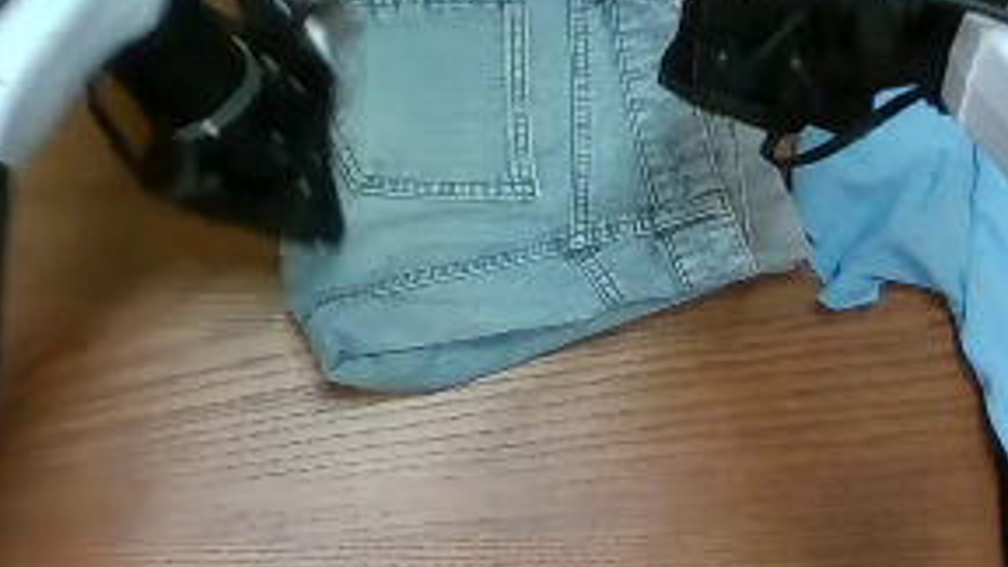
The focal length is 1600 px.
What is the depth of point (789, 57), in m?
0.714
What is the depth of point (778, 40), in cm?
71.8
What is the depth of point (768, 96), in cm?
74.2
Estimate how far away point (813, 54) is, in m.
0.699
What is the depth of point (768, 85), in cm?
73.5
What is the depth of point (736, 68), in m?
0.738
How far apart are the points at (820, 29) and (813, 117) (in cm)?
6.3
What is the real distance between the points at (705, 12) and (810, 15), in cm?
5.2
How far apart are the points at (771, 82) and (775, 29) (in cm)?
2.6
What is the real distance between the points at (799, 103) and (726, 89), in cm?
3.5
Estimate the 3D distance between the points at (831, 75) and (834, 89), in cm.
1.1
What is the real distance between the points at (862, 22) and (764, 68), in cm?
11.5
